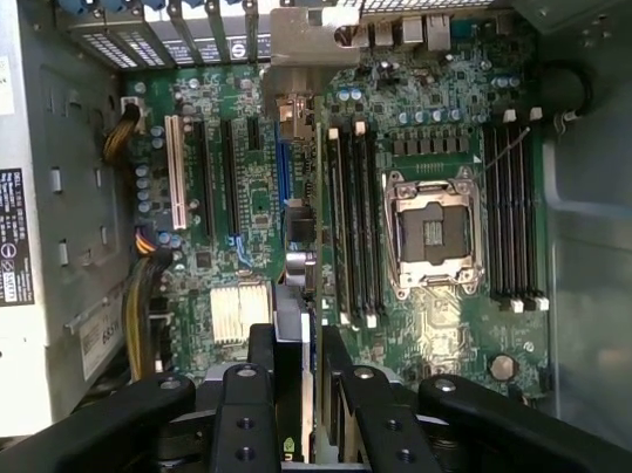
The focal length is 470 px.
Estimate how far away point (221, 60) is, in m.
0.34
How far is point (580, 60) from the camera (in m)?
0.32
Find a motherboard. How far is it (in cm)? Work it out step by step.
Location: (429, 210)
Opposite edges: (138, 230), (543, 206)
Size in the image = √((543 − 138)² + (230 − 206)²) = 406 px
Real size ≈ 31.6 cm
Distance = focal length × real size / size in the image = 470 × 31.6 / 406 = 36.6 cm
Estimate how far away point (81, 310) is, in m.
0.26
